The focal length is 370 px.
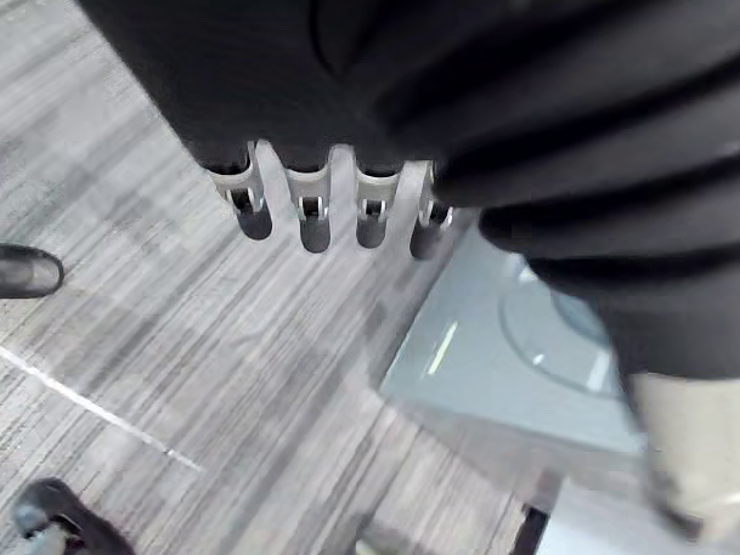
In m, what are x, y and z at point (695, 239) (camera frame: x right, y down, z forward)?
(0.054, -0.006, 0.059)

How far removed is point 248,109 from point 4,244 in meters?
0.559

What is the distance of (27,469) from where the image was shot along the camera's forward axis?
0.462 metres

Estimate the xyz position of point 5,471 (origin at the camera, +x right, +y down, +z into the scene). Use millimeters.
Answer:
(-442, 236, 452)

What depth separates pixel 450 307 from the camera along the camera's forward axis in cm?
70.9

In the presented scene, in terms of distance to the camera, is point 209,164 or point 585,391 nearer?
point 209,164

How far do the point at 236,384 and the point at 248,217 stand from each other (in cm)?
49.0

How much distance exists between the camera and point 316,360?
631 mm

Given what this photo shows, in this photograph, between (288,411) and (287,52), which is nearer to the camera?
(287,52)

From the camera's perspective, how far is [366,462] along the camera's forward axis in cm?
66.1

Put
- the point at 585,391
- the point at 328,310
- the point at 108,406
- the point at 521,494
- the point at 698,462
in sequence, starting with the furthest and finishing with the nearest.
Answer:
the point at 521,494 > the point at 328,310 > the point at 108,406 > the point at 585,391 > the point at 698,462

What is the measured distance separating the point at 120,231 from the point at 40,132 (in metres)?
0.149

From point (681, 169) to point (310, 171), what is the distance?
0.359 ft

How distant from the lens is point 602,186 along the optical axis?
62mm

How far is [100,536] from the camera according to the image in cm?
45.6

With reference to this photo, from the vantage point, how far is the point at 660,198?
5.8 centimetres

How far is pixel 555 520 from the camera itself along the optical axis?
2.696 ft

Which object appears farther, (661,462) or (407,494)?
(407,494)

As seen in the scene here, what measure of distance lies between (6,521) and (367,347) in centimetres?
52.0

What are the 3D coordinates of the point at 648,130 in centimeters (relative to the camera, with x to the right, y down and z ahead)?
(3.9, -2.1, 5.1)

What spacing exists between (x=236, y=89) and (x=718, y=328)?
0.427 ft

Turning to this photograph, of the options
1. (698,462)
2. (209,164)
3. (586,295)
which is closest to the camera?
(586,295)

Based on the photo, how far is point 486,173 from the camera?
69 mm
